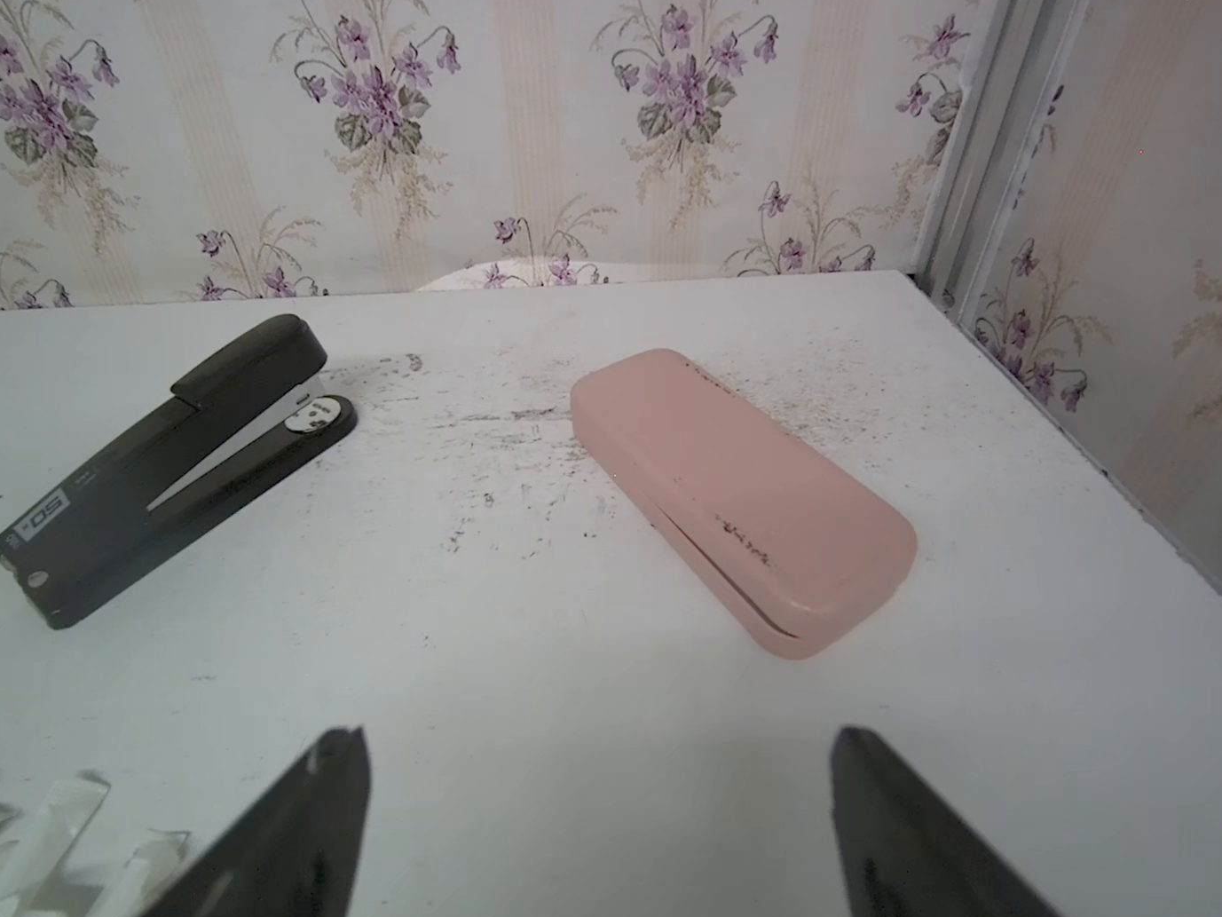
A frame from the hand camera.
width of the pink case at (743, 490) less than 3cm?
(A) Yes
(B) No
(B)

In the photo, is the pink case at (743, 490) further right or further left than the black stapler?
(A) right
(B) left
(A)

